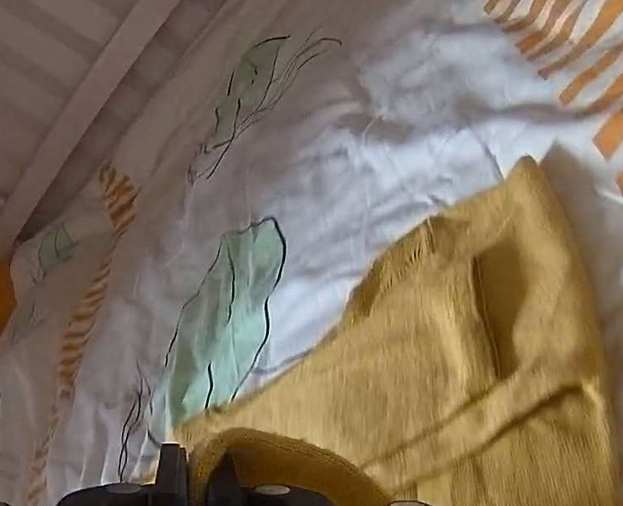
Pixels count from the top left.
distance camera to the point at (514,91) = 38.1cm
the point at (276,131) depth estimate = 75.5cm
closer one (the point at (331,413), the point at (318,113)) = the point at (331,413)
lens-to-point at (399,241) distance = 38.9cm
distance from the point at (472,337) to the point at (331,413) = 9.8cm
